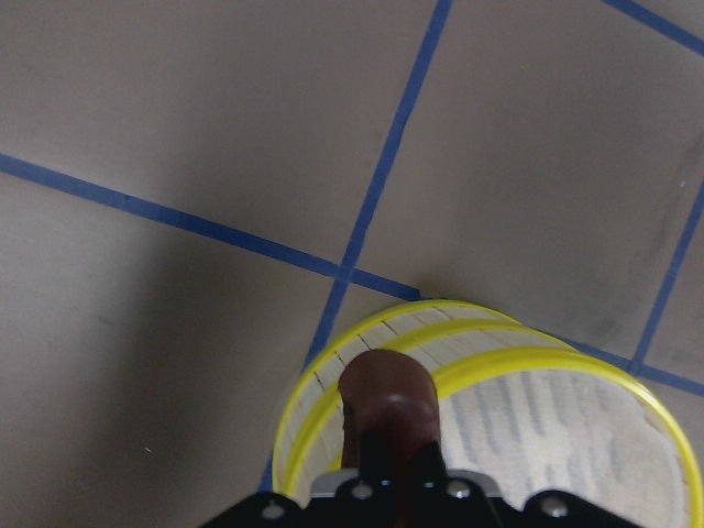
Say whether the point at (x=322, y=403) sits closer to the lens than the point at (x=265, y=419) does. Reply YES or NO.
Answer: YES
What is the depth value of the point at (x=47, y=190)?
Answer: The distance between the lens and the point at (x=47, y=190) is 29.6cm.
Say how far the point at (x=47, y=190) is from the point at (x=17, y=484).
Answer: The 3D distance between the point at (x=47, y=190) and the point at (x=17, y=484) comes to 18.3cm.
